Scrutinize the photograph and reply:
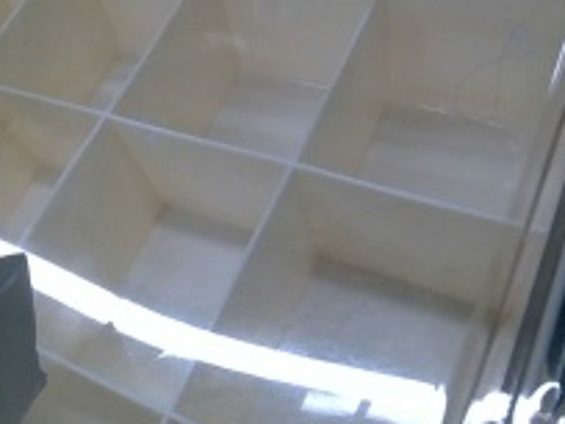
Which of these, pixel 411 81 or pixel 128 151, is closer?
pixel 128 151

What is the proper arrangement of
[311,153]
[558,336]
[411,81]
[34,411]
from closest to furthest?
[558,336]
[311,153]
[34,411]
[411,81]

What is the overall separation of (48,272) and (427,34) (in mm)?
125

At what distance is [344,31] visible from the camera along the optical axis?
18.8cm

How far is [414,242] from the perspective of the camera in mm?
151

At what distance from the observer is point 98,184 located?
16.6 cm

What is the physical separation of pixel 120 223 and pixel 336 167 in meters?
0.066

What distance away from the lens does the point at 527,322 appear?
8.1 cm

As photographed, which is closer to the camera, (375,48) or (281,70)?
(375,48)

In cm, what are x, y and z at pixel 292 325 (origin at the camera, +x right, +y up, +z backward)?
(0.3, -3.3, -17.2)

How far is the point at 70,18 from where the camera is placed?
0.213 m

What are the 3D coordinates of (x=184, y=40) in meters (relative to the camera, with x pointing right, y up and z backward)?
(-0.030, 0.052, -0.186)

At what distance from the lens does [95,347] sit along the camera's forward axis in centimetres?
17.9

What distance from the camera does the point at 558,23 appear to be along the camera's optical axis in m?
0.159

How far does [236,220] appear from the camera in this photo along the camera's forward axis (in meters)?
0.185

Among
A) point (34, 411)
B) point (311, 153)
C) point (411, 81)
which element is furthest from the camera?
point (411, 81)

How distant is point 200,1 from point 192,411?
12.4 cm

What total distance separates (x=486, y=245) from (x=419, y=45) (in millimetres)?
71

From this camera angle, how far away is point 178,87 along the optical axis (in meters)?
0.189

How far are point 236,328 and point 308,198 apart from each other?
3.7 cm

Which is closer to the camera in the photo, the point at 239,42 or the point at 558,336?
the point at 558,336

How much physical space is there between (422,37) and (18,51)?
12.9 cm

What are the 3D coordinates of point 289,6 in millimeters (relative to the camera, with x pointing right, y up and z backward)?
(2, 63, -189)
